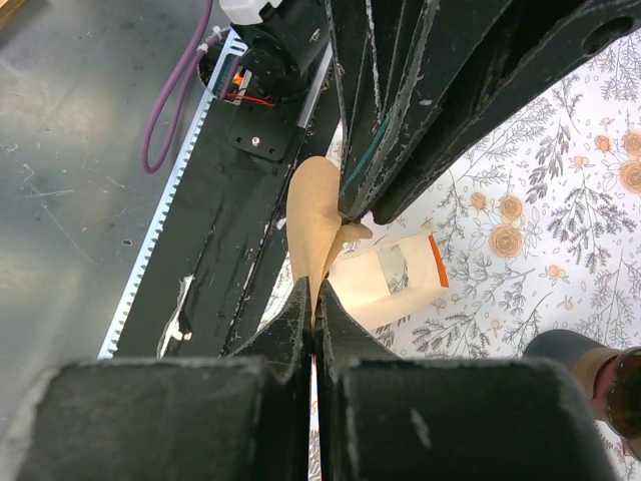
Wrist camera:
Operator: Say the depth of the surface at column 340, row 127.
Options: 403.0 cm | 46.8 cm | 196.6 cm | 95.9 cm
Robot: 46.8 cm
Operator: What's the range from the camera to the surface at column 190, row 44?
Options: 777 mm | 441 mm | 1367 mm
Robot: 441 mm
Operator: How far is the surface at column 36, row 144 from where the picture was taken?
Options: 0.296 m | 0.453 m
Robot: 0.453 m
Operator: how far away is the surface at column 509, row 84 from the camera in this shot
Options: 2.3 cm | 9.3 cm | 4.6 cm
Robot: 9.3 cm
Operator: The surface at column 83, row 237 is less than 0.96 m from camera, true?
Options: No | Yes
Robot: Yes
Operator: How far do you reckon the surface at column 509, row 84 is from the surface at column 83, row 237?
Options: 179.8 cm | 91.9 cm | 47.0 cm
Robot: 47.0 cm
